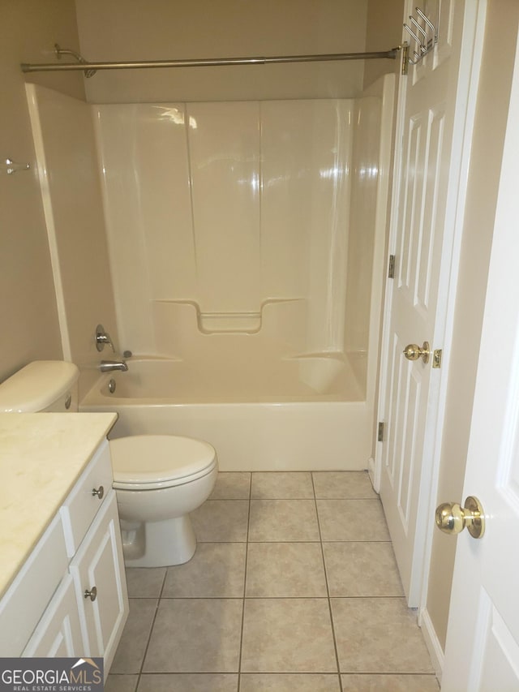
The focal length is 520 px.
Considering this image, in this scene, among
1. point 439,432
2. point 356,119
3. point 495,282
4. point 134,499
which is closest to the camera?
point 495,282

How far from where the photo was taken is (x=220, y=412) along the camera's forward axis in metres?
2.52

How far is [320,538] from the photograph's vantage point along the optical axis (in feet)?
7.07

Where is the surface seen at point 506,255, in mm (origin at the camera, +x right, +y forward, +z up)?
(317, 668, 117)

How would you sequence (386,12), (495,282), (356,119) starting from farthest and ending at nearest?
(356,119) > (386,12) > (495,282)

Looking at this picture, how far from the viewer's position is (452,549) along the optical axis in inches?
55.5

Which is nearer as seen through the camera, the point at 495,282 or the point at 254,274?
the point at 495,282

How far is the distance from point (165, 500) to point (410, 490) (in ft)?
2.79

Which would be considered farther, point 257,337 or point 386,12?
point 257,337

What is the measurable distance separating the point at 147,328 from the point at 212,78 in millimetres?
1500

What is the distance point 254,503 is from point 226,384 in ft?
3.26

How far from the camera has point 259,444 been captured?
2576mm

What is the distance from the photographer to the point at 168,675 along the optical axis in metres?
1.57

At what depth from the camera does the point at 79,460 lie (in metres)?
1.23

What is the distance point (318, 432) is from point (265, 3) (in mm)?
2275

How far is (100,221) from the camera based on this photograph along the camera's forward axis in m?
3.04

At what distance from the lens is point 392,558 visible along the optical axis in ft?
6.66

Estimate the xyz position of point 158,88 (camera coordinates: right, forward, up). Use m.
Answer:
(-0.57, 2.92, 1.45)

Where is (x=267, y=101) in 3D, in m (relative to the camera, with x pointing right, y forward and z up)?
(0.04, 2.91, 1.37)

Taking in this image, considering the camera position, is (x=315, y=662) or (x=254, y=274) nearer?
(x=315, y=662)

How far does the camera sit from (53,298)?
2.40 meters

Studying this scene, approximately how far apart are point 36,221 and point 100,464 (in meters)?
1.36

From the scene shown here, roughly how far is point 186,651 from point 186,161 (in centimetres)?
247
